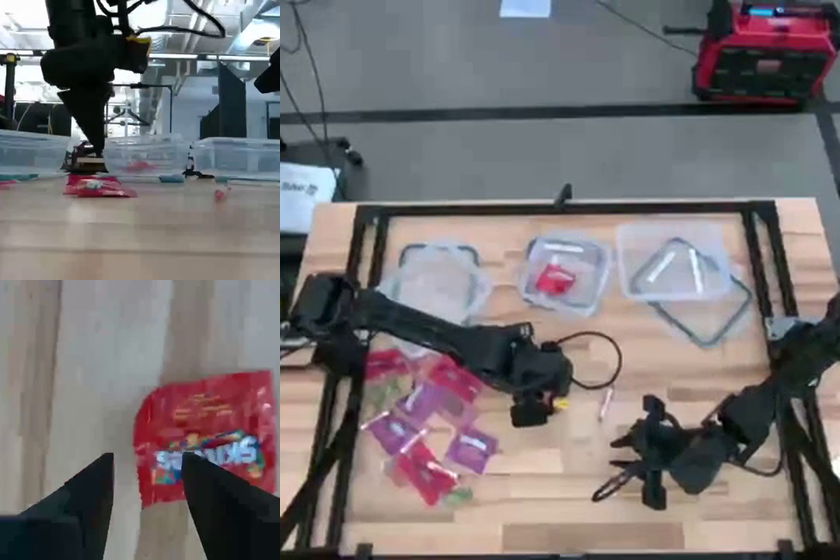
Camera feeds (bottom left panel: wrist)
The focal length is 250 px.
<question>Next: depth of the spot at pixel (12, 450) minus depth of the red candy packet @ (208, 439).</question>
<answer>32 millimetres</answer>
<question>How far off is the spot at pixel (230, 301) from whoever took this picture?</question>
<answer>167 millimetres</answer>
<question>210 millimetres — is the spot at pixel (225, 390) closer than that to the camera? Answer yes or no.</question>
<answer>yes</answer>
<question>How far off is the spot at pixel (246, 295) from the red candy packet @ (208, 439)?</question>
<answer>98 millimetres</answer>
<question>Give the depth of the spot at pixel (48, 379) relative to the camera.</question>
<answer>176 millimetres</answer>
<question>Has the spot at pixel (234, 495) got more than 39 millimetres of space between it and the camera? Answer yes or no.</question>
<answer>yes</answer>
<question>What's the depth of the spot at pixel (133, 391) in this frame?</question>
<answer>172 millimetres</answer>
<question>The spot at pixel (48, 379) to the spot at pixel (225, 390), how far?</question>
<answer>118 millimetres</answer>
